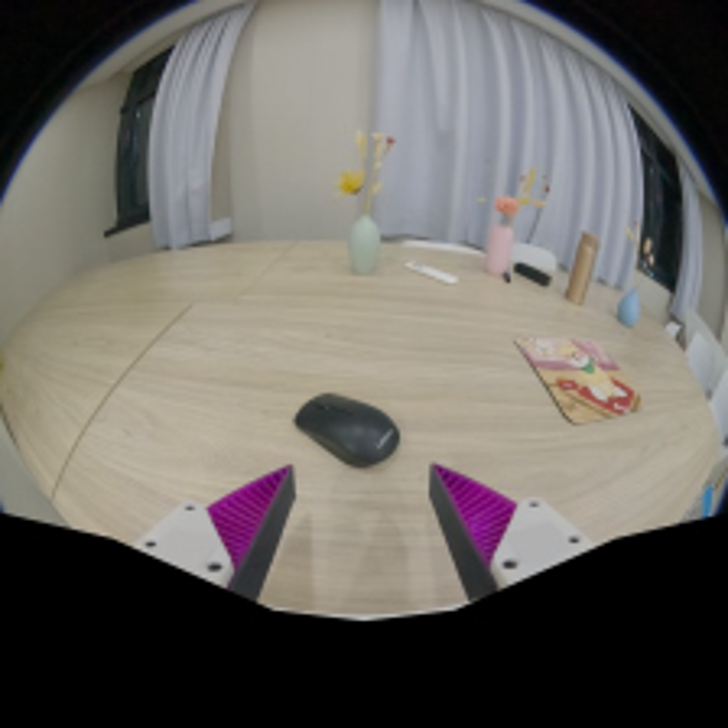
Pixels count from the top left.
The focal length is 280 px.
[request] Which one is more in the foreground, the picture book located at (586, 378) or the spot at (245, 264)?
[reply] Closer: the picture book located at (586, 378)
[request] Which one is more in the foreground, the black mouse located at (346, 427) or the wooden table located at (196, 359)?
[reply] Closer: the black mouse
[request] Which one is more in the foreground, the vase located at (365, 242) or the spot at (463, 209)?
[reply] Closer: the vase located at (365, 242)
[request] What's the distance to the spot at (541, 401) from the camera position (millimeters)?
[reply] The camera is 330 millimeters from the spot at (541, 401).
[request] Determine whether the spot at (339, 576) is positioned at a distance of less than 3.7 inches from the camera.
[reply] Nope
